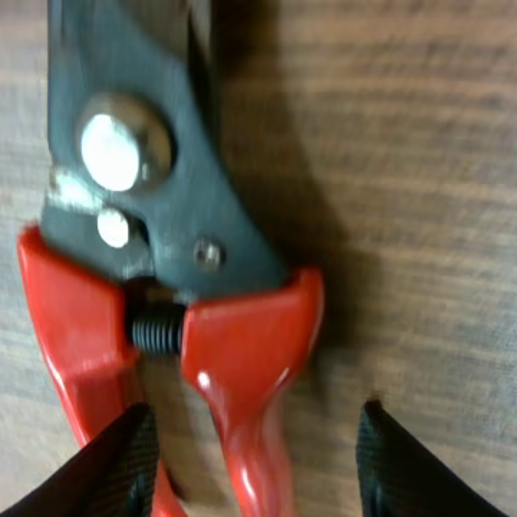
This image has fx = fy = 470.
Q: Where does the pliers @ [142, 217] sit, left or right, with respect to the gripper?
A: Left
